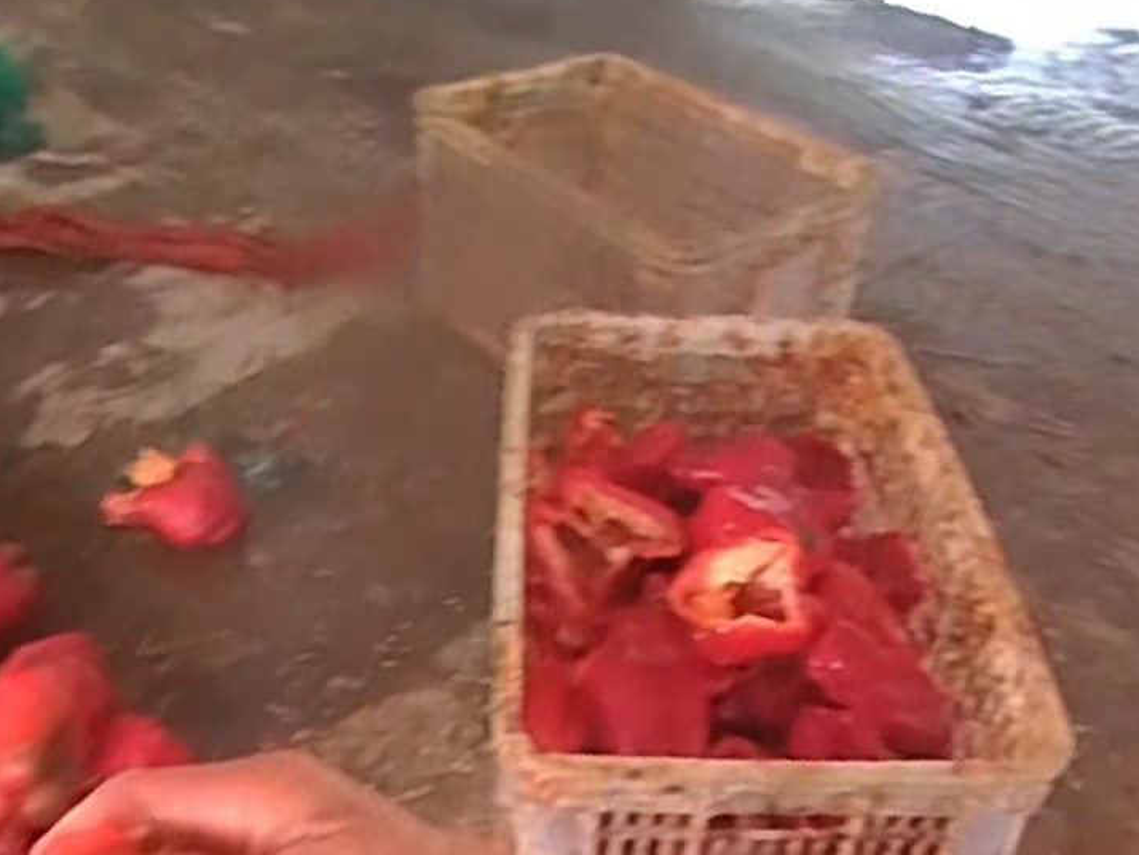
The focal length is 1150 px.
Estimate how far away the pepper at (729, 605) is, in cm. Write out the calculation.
Edges: (666, 596), (804, 596)
True size ≈ 10.1 cm
Size in pixels = 804 - 666 = 138 px
Distance from the camera = focal length · true size / size in pixels = 1150 · 10.1 / 138 = 84.2 cm
